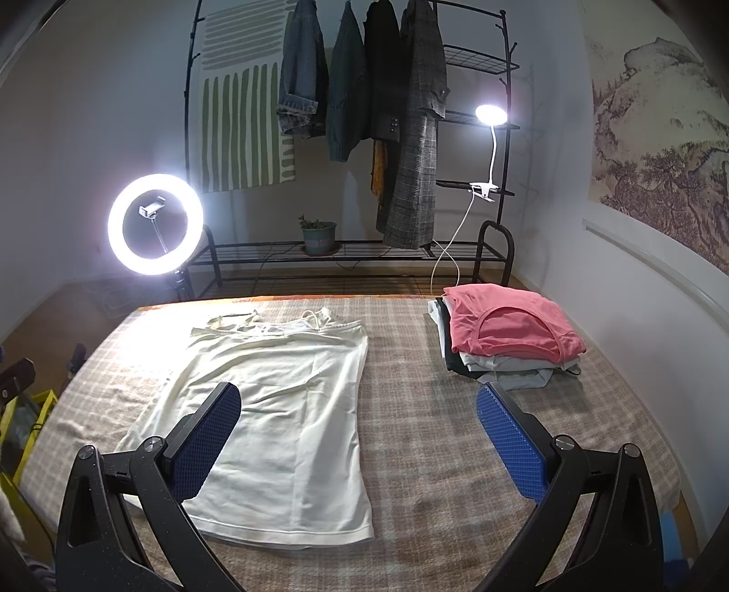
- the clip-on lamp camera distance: 691 mm
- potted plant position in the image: column 318, row 235
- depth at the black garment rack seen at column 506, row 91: 836 mm
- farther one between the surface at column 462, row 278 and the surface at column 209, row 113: the surface at column 462, row 278
